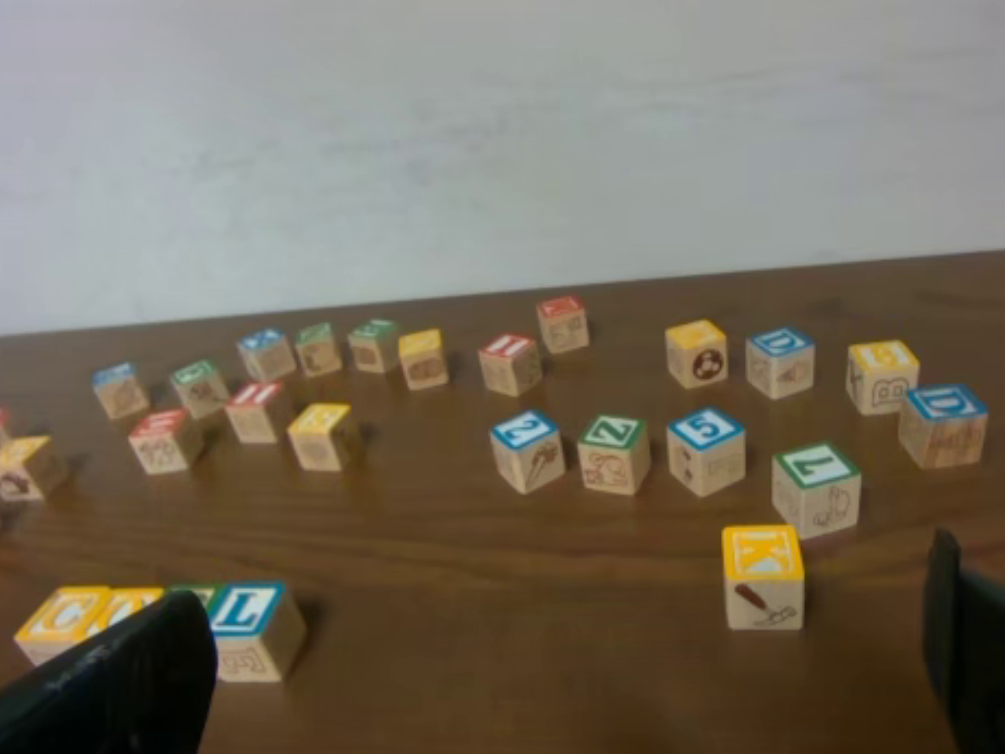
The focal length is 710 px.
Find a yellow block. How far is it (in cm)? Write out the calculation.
Pixel: (761, 552)
Opposite edges: (724, 552), (798, 552)
Apparent size = 798 - 724 = 74 px
True size ≈ 2.9 cm
Distance = focal length × true size / apparent size = 710 × 2.9 / 74 = 27.8 cm
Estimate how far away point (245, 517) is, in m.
0.414
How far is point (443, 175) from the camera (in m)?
0.598
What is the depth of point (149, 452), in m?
0.456
